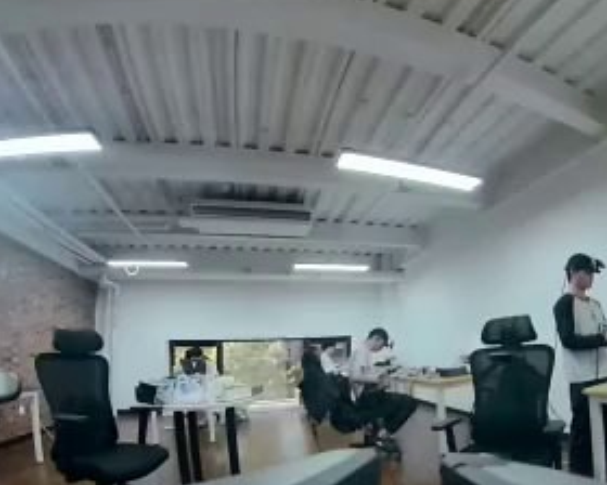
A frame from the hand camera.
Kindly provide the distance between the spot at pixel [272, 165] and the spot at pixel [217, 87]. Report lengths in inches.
The real-world distance between the spot at pixel [272, 165] and the spot at pixel [217, 87] is approximately 35.8 inches.

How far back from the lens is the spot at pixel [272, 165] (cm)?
In camera coordinates, the spot at pixel [272, 165] has a depth of 318.2 centimetres.

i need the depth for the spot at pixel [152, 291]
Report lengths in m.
From the viewpoint of this photo, the spot at pixel [152, 291] is 5.295 metres away.

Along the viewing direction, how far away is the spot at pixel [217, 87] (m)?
The spot at pixel [217, 87] sits 2.464 metres from the camera.

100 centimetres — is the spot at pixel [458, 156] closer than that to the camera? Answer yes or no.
no

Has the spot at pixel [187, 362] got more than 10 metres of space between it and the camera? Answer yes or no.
no

